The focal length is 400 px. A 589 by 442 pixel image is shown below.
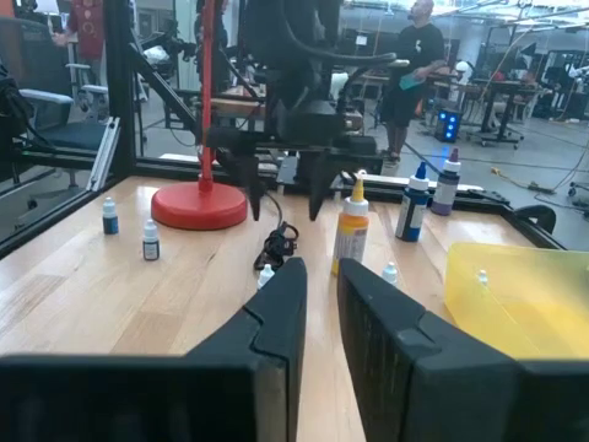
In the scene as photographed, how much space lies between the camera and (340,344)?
0.374 metres

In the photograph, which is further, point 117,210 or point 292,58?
point 117,210

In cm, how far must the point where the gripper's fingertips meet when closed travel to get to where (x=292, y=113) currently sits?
27.7

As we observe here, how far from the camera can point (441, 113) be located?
4.031 meters

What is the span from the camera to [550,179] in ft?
11.093

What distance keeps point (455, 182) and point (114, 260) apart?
22.55 inches

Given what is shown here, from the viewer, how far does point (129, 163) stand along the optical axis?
76.9 cm

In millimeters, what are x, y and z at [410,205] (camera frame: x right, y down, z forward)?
(170, -23, 591)

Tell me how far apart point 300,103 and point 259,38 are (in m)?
0.065

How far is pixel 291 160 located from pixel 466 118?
383.7 centimetres

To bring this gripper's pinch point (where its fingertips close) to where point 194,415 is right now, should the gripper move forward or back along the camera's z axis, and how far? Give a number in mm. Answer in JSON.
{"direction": "back", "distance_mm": 74}

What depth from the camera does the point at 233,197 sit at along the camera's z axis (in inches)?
25.28

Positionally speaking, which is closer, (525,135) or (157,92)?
(157,92)

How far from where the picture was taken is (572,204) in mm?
3142

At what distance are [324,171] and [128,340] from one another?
254mm

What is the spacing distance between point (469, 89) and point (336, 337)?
4182 millimetres

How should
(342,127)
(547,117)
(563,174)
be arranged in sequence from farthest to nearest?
(547,117)
(563,174)
(342,127)

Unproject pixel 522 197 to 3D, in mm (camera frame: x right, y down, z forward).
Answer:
(1677, -177, 2958)

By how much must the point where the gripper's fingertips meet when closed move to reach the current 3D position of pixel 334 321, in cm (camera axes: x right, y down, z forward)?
(3.3, 8.3, 29.9)

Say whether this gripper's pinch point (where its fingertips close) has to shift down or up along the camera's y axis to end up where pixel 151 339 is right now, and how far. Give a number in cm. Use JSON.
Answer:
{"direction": "down", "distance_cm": 8.8}

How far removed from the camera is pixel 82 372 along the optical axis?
34 mm

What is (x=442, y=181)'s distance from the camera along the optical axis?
28.35 inches

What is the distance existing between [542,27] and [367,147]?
4405mm

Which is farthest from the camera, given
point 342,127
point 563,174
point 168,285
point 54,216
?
point 563,174

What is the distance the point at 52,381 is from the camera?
0.034 meters

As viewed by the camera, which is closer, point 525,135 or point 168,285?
point 168,285

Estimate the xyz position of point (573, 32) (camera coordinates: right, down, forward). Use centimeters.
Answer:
(262.0, -177.0, 377.0)
